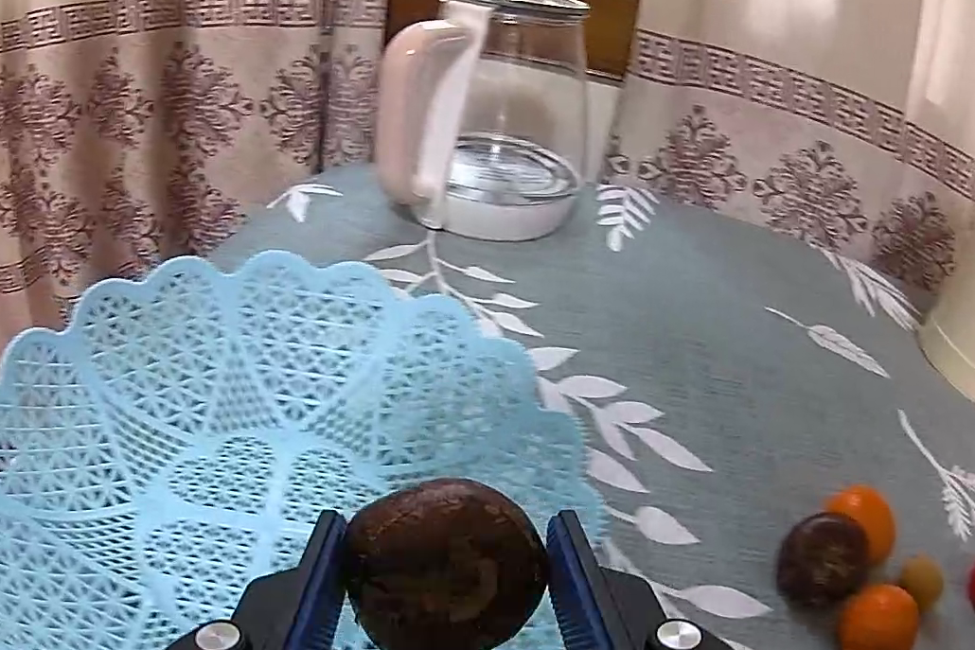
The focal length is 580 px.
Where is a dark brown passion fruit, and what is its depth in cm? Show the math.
Pixel: (446, 583)
Edge pixels: (351, 603), (541, 540)
Span in pixels = sqrt((541 - 351)**2 + (603 - 540)**2) = 200 px
Physical span ~ 3.9 cm
Depth = focal length * physical span / span in pixels = 580 * 3.9 / 200 = 11.3 cm
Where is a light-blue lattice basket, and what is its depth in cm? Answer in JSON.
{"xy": [148, 425], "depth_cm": 22.0}
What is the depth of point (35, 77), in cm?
51.1
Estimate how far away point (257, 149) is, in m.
0.60
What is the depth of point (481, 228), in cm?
43.1
